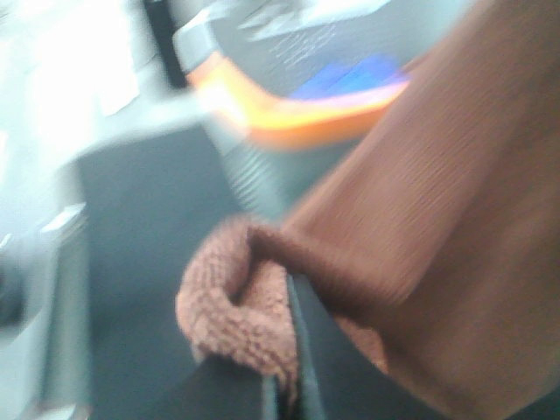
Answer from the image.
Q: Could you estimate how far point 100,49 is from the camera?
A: ~607 millimeters
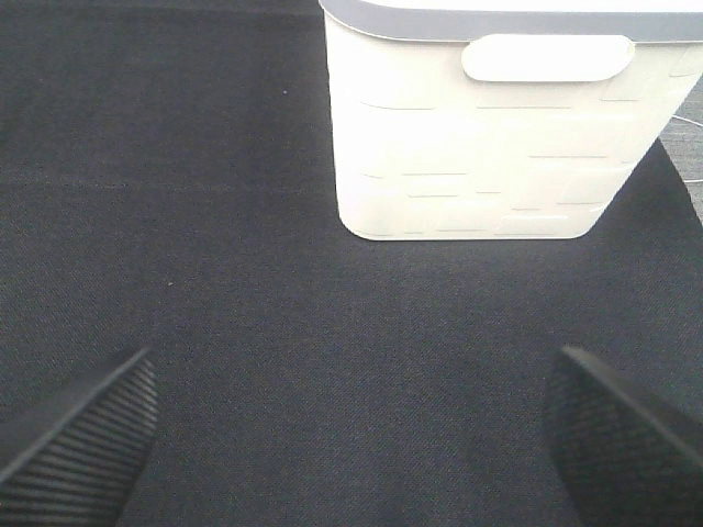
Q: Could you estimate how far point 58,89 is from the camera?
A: ~550 millimeters
